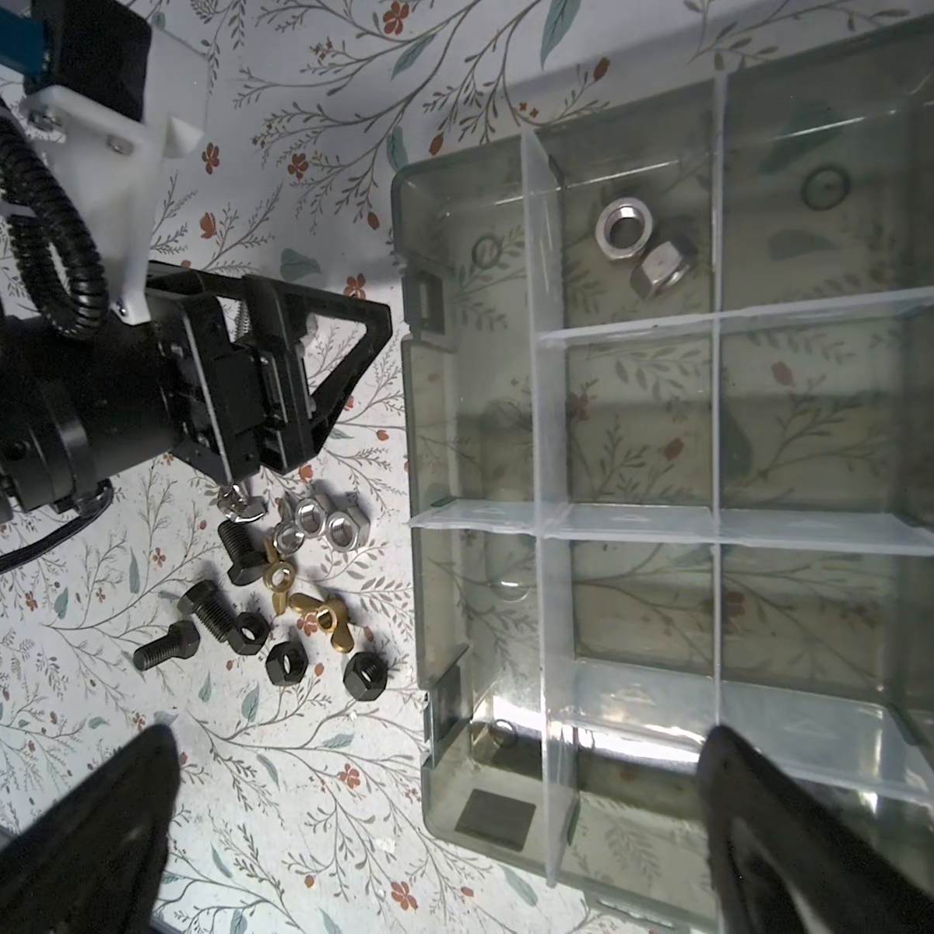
Q: Turning the image 90 degrees clockwise, in which half would the long bolt at (178, 644) land, bottom or top? Return JSON.
A: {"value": "top"}
Q: Sweeping right in the camera image, does the gripper travel away from or toward the short bolt at (251, 562)? Return JSON.
A: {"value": "away from"}
Q: If I draw an arrow from the gripper to the short bolt at (251, 562), does it point left or right? Return JSON.
A: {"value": "left"}
